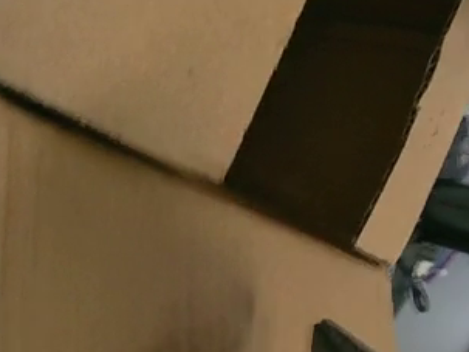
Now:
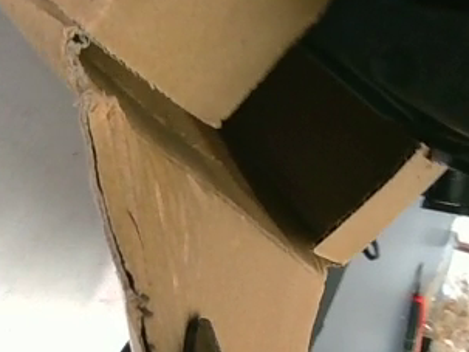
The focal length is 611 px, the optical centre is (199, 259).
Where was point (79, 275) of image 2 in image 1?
hidden
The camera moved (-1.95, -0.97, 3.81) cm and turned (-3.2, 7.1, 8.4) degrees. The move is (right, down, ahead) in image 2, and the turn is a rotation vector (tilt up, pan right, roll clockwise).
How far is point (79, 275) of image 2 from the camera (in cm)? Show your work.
Match in image 1: hidden, so can't triangulate
Depth ≈ 28.7 cm
